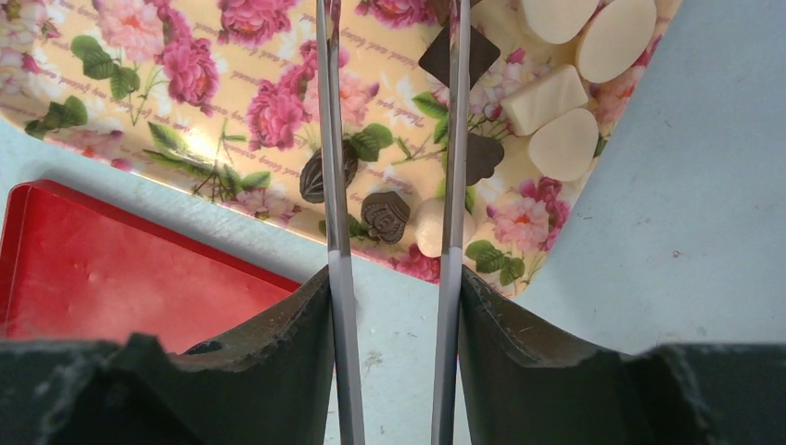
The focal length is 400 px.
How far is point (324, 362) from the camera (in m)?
0.116
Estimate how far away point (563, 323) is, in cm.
23.9
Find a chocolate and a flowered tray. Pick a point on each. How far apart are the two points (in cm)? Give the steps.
Chocolate: pixel (386, 209), depth ≈ 20.9 cm
Flowered tray: pixel (165, 85), depth ≈ 20.4 cm
Difference across the image ≈ 13.0 cm
Depth difference = 20.9 - 20.4 = 0.5 cm
Total distance = sqrt(difference across the image^2 + depth difference^2) = sqrt(13.0^2 + 0.5^2) = 13.0 cm
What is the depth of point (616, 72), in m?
0.182
